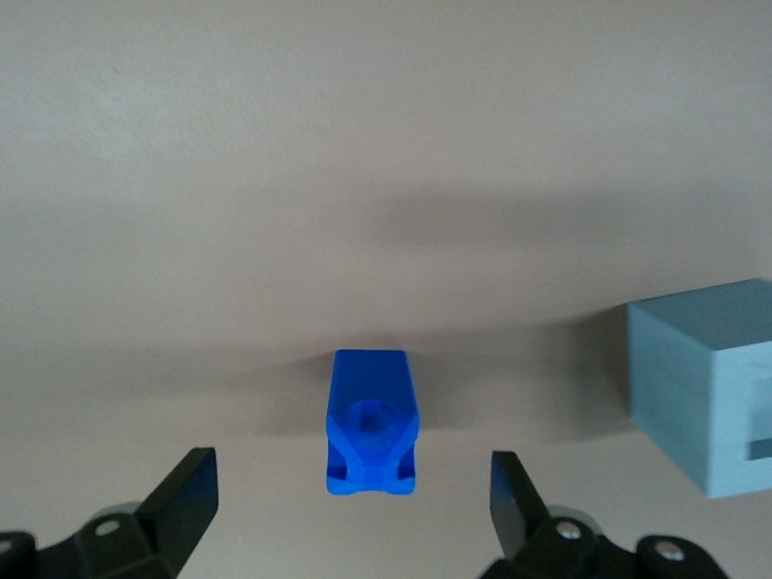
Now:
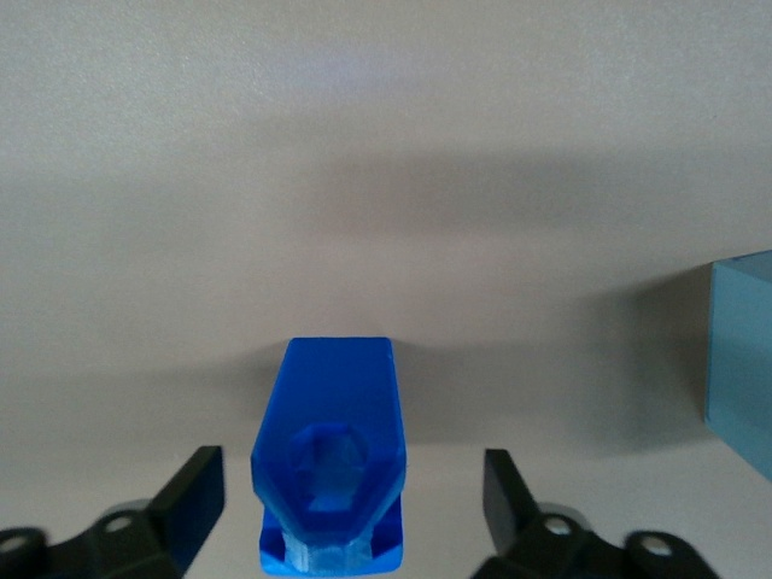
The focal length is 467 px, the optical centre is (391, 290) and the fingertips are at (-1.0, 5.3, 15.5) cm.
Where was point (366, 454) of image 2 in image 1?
[394, 418]
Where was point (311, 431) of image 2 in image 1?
[360, 404]
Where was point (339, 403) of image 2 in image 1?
[376, 390]
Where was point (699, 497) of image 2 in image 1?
[629, 476]
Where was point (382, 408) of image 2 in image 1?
[403, 393]
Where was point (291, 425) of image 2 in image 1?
[349, 401]
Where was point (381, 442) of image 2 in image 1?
[404, 411]
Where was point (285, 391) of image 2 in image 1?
[341, 382]
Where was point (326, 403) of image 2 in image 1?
[368, 389]
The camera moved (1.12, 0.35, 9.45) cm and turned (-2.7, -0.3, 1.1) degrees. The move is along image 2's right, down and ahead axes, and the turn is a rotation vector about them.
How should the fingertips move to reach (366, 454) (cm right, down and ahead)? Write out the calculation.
Match in image 1: (394, 418)
Lens distortion: small
With the camera's turn undone = (394, 418) rotated by (2.7, 0.3, -1.1) degrees = (399, 395)
Parallax in y = 395 - 454 = -59 px
Pixels from centre = 395 - 290 = 105 px
Depth = (focal length * move down - pixels from centre * move ahead) / parallax = (467 * 0.35 - 105 * 9.45) / (-59) = (163.45 - 992.25) / (-59) = -828.8 / (-59) = 14.0 cm
Right of the camera = (x - centre x) * depth / focal length = (366 - 391) * 14.0 / 467 = -0.7 cm
Down from the camera = (y - centre y) * depth / focal length = (454 - 290) * 14.0 / 467 = 4.9 cm
Offset = (right, down, depth) - fingertips = (-0.7, 4.9, 14.0) - (-1.0, 5.3, 15.5) = (0.3, -0.4, -1.5) cm
Would closing now pinch that exact spot? yes
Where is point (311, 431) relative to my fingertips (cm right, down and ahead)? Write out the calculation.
Match in image 1: (360, 404)
Lens distortion: small
With the camera's turn undone = (360, 404) rotated by (2.7, 0.3, -1.1) degrees = (365, 381)
Parallax in x = 365 - 311 = 54 px
Pixels from centre = 365 - 391 = -26 px
Depth = (focal length * move right - pixels from centre * move ahead) / parallax = (467 * 1.12 - (-26) * 9.45) / 54 = (523.04 - (-245.7)) / 54 = 768.74 / 54 = 14.2 cm
Right of the camera = (x - centre x) * depth / focal length = (311 - 391) * 14.2 / 467 = -2.4 cm
Down from the camera = (y - centre y) * depth / focal length = (431 - 290) * 14.2 / 467 = 4.3 cm
Offset = (right, down, depth) - fingertips = (-2.4, 4.3, 14.2) - (-1.0, 5.3, 15.5) = (-1.4, -1.0, -1.3) cm
Would closing now pinch that exact spot? maybe
